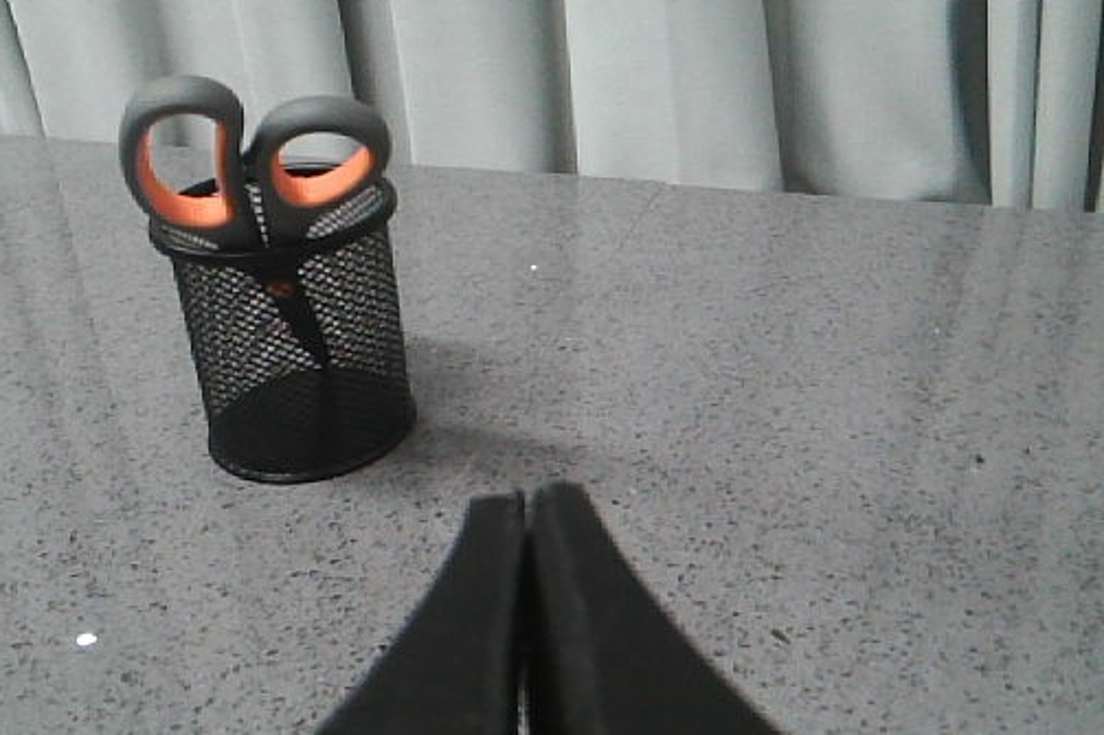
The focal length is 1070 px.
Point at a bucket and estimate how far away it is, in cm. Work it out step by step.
Pixel: (295, 347)
Edge pixels: (193, 359), (400, 320)
Size in pixels = √((400 − 193)² + (359 − 320)²) = 211 px
Physical size ≈ 7.6 cm
Distance = focal length × physical size / size in pixels = 1070 × 7.6 / 211 = 38.5 cm
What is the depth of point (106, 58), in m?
0.782
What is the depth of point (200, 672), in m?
0.319
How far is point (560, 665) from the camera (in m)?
0.081
